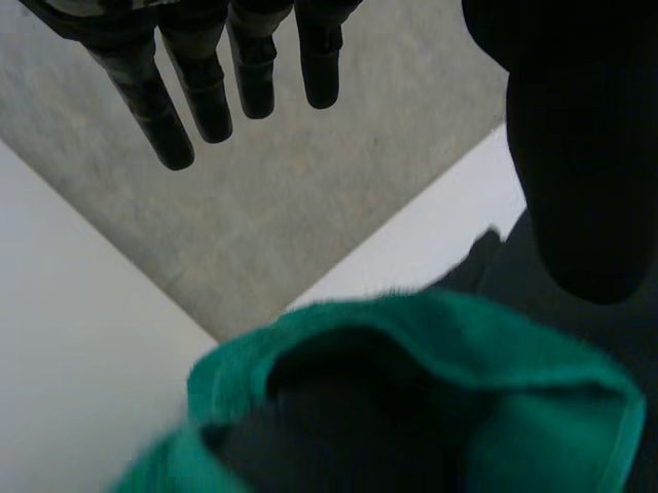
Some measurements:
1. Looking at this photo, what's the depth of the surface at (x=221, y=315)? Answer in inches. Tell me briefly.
Roughly 22.8 in from the viewpoint.
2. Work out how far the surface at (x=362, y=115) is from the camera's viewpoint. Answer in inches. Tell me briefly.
The depth is 21.7 in.
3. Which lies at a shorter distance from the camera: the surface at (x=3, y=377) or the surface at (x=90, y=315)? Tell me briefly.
It's the surface at (x=3, y=377).
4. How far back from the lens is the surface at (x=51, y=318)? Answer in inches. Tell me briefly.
I'd say 15.0 in.
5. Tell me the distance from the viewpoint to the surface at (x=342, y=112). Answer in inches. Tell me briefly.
The camera is 21.5 in from the surface at (x=342, y=112).
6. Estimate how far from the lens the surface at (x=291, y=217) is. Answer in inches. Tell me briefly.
Estimated at 22.3 in.
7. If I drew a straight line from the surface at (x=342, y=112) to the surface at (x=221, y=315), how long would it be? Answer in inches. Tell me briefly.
Somewhere around 13.1 in.
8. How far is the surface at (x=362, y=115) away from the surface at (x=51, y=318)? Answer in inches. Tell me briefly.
roughly 17.1 in
